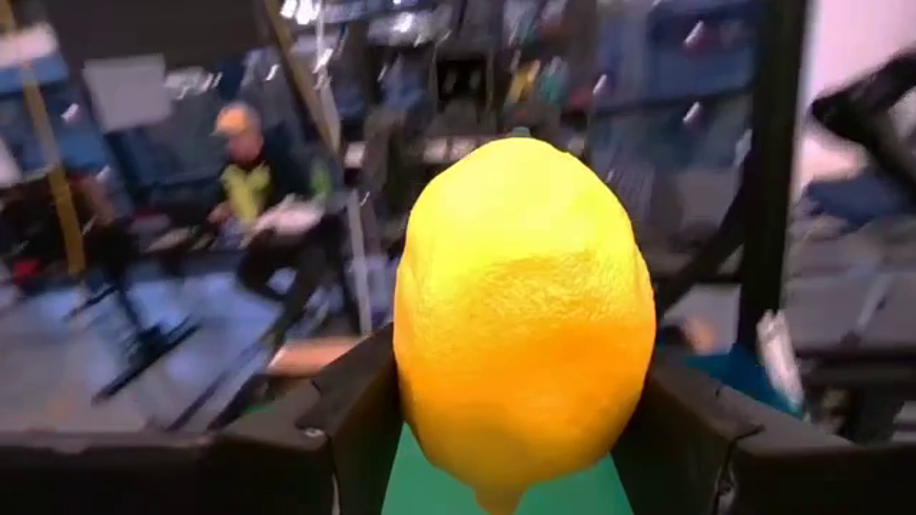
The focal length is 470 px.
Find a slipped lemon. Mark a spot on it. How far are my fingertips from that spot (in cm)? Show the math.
Where the fingertips would meet: pixel (505, 343), depth ≈ 11.0 cm
Slipped lemon: pixel (523, 315), depth ≈ 7.6 cm
Ahead = object depth − fingertip depth = 7.6 − 11.0 = -3.4 cm
Right of the fingertips ≈ 0.0 cm
Down from the fingertips ≈ -1.0 cm
Total distance = √(ahead² + right² + down²) = √((-3.4)² + 0.0² + (-1.0)²) = 3.5 cm
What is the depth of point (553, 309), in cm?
7.6
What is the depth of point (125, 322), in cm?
305.6
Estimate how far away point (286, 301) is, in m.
2.931
